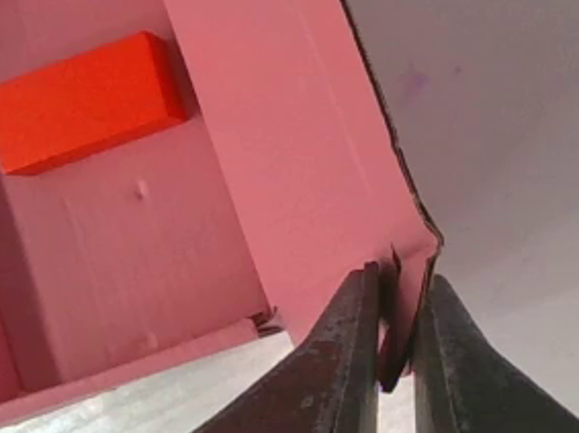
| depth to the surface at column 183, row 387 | 25 cm |
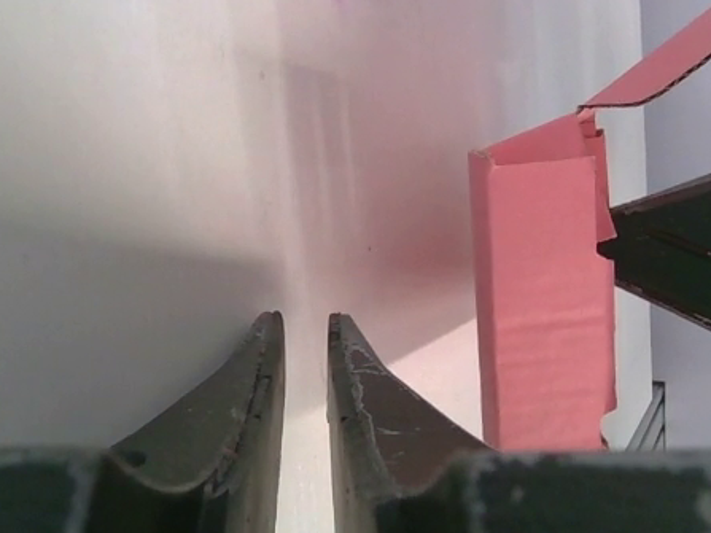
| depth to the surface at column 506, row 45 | 31 cm |
